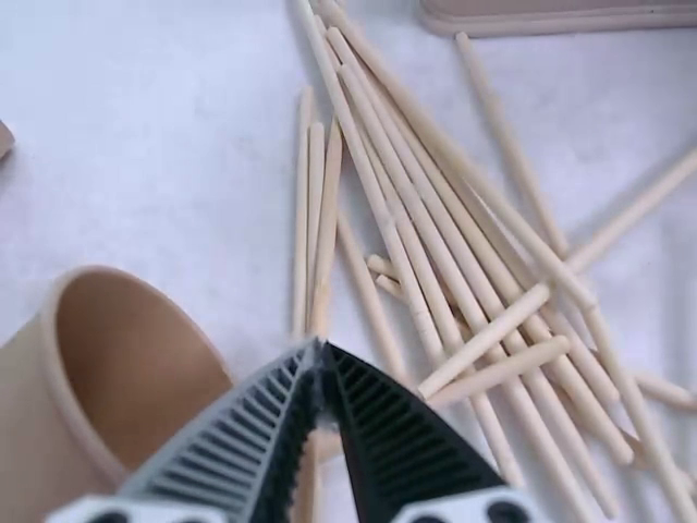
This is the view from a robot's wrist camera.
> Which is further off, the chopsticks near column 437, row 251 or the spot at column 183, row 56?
The spot at column 183, row 56 is farther.
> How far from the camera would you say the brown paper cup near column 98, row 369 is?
Maybe 15 centimetres.
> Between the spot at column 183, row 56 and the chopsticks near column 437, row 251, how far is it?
Close to 15 centimetres.
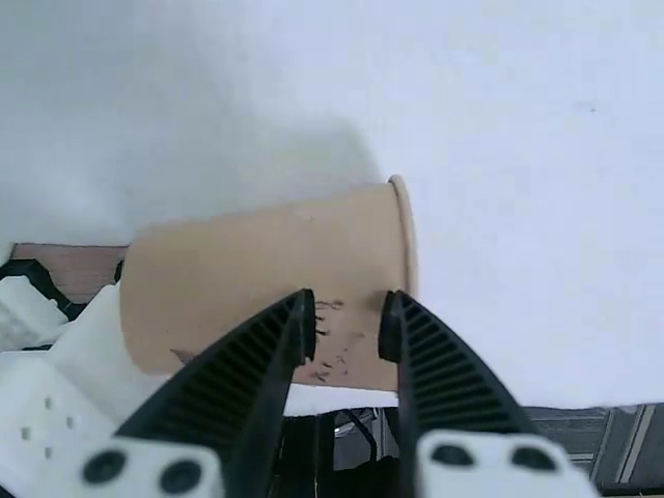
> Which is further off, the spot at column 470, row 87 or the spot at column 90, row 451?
The spot at column 470, row 87 is farther.
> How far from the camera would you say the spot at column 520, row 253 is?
Maybe 20 centimetres.
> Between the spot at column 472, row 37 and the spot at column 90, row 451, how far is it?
Close to 16 centimetres.
